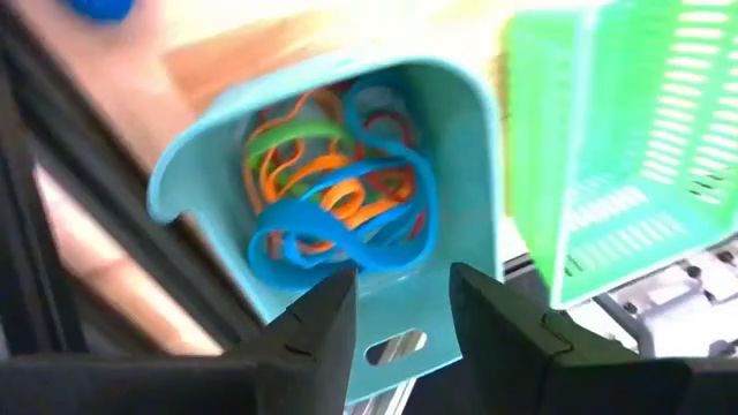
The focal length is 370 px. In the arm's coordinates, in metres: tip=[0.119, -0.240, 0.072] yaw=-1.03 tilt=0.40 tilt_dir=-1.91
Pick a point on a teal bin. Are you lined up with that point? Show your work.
Teal bin: at (461, 150)
Where the gripper would land: (358, 172)
Error right in the picture ≈ 0.037 m
Error up in the picture ≈ 0.014 m
Picture right, in the arm's axes = (cos(yaw), sin(yaw)) = (cos(-1.03), sin(-1.03)) = (0.515, -0.857)
Picture up, in the arm's axes = (-sin(yaw), cos(yaw)) = (0.857, 0.515)
Move = error right × picture right + error up × picture up = 0.037 × (0.515, -0.857) + 0.014 × (0.857, 0.515) = (0.031, -0.024) m
New position = tip + move = (0.119, -0.240) + (0.031, -0.024) = (0.150, -0.264) m
Distance to move = √(0.031² + (-0.024)²) = 0.039 m
Lined up (within 0.02 m)? 0.039 ≥ 0.02, so no
